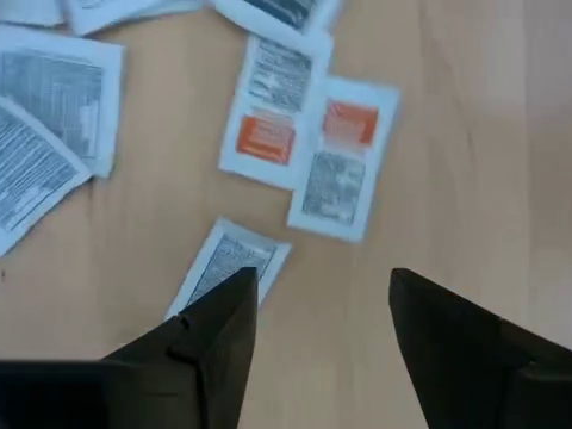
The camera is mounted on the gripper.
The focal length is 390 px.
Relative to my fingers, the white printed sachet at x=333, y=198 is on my right.
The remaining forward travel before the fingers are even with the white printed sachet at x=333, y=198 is 0.04 m.
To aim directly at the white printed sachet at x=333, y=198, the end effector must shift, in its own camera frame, up.
